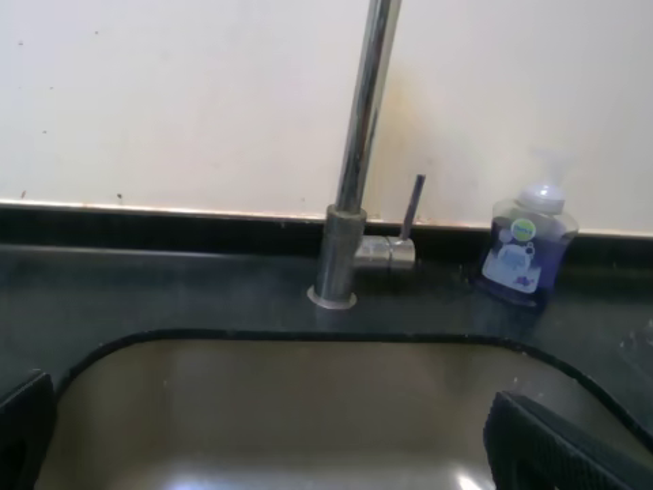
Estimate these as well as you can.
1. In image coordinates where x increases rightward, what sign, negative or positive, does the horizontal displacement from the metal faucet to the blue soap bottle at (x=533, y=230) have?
positive
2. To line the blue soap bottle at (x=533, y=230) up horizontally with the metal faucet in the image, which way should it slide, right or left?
left
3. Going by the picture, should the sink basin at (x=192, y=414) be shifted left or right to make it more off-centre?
left
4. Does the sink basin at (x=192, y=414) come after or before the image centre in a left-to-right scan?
before
